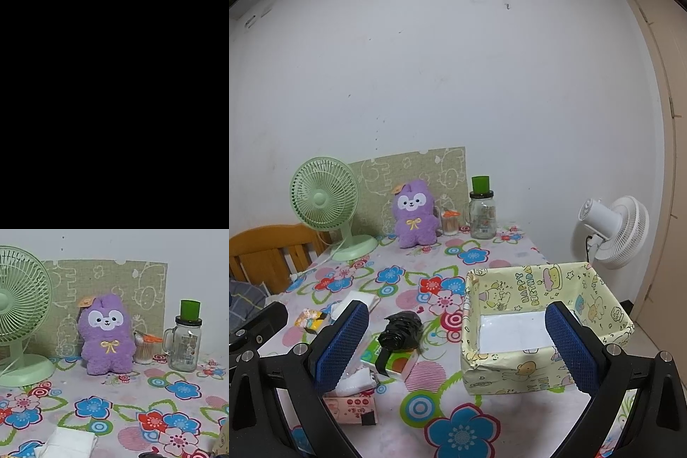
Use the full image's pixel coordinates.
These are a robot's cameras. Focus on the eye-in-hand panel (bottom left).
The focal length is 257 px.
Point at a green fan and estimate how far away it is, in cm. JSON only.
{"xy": [3, 304], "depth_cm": 46.6}
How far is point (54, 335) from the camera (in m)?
0.748
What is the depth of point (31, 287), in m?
0.484
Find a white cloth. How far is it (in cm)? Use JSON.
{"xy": [67, 450], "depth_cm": 36.6}
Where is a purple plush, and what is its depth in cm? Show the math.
Pixel: (107, 339)
Edge pixels: (82, 339), (133, 331)
Size in pixels = √((133 − 82)² + (339 − 331)²) = 52 px
Real size ≈ 13.7 cm
Distance from the camera = focal length × real size / size in pixels = 257 × 13.7 / 52 = 67.7 cm
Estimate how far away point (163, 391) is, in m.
0.575
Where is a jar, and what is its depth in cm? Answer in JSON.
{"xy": [186, 344], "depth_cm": 64.6}
